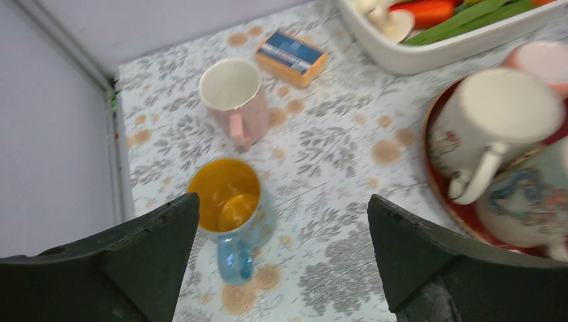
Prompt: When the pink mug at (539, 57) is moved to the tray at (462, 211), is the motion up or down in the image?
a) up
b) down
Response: b) down

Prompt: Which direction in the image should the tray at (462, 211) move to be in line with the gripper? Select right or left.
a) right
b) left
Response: b) left

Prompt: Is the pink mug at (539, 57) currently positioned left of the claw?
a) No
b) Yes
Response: a) No

